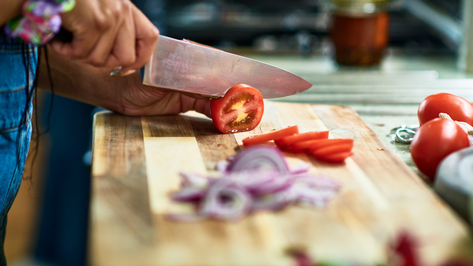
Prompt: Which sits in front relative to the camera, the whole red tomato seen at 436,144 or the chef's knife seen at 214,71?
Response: Closer: the whole red tomato

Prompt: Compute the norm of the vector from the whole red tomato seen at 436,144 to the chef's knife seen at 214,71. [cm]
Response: I get 29cm.

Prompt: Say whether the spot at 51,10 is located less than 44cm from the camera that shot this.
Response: No.

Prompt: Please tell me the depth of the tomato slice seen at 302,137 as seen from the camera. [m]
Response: The tomato slice seen at 302,137 sits about 0.89m away.

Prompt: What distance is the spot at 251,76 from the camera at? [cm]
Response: Somewhere near 100cm.

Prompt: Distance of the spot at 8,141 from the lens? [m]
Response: Looks like 0.90m.

